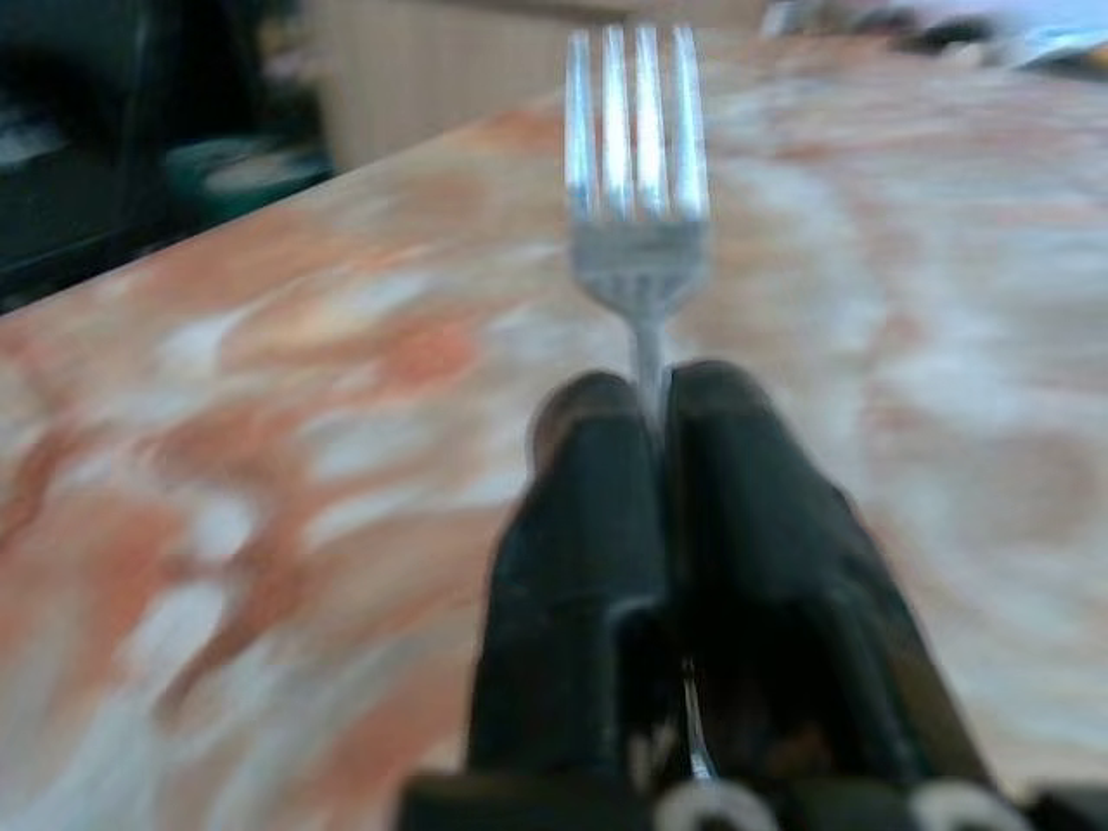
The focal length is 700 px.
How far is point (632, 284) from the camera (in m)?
0.113
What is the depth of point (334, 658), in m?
0.177
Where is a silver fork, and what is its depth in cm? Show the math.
Position in the image: (636, 224)
Endpoints: (573, 231), (707, 221)
Apparent size = sqrt((707 - 573)**2 + (231 - 221)**2) = 134 px
Real size ~ 2.3 cm
Distance from the camera = focal length * real size / apparent size = 700 * 2.3 / 134 = 12.0 cm
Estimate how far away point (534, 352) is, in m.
0.282
